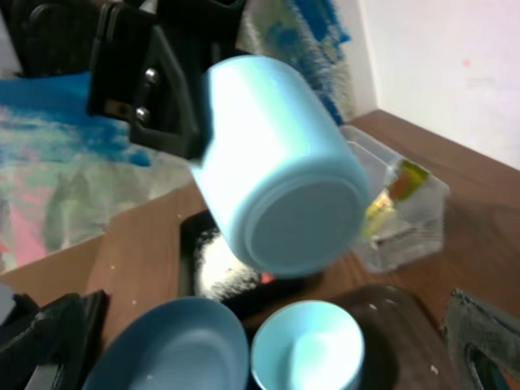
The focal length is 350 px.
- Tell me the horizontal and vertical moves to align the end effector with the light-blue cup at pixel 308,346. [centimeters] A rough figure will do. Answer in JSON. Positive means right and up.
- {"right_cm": 5, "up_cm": -27}
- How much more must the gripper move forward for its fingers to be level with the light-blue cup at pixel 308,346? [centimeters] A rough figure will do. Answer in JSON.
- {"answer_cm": 23}
